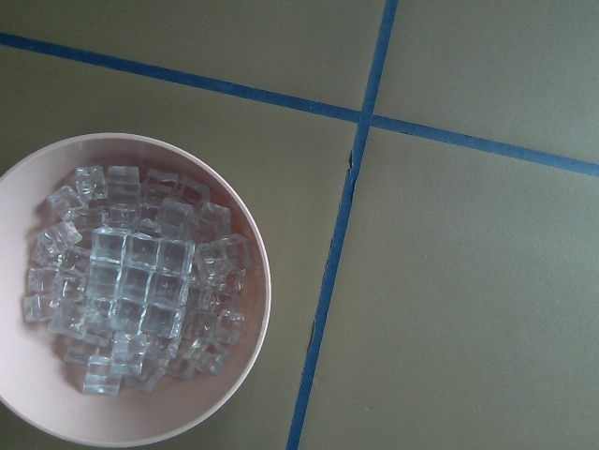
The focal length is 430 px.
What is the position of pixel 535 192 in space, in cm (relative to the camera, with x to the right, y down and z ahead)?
(20.4, -2.7, 37.5)

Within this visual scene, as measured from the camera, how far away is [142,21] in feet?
1.202

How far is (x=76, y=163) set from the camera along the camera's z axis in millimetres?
305

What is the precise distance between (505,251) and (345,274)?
0.141 meters

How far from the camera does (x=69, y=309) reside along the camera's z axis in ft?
1.058

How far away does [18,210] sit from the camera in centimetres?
30.3

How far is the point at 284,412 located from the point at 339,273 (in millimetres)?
130

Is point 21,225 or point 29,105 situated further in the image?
point 29,105

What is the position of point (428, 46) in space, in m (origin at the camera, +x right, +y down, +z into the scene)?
(0.109, -0.151, 0.370)

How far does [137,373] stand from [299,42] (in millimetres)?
295

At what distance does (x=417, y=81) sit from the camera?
1.215 ft

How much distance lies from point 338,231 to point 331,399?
0.147 m

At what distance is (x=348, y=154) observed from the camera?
37.2cm

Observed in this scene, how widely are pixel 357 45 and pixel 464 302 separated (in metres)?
0.240

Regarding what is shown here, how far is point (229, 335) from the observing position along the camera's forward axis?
0.325 meters

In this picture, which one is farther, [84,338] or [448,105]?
[448,105]

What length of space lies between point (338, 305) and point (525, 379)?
178 millimetres

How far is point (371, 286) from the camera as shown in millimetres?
375

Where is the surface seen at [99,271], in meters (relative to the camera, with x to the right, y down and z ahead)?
(-0.147, 0.035, 0.317)

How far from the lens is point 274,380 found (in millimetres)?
376
